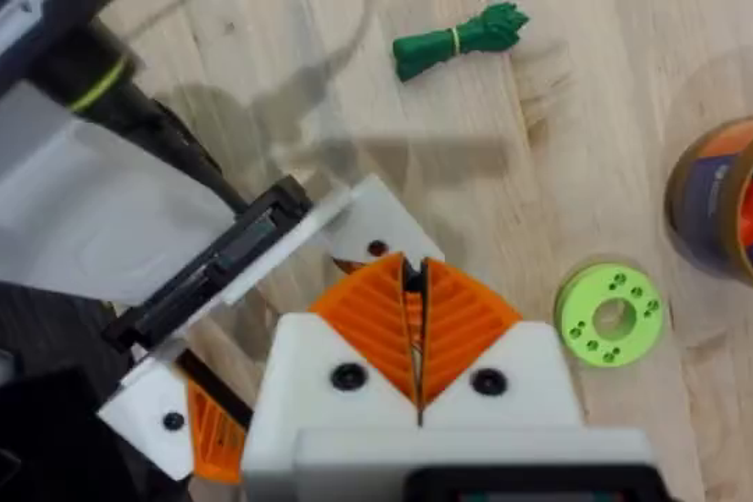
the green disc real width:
8.4 cm
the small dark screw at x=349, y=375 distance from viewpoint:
13.9 cm
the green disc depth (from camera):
42.3 cm
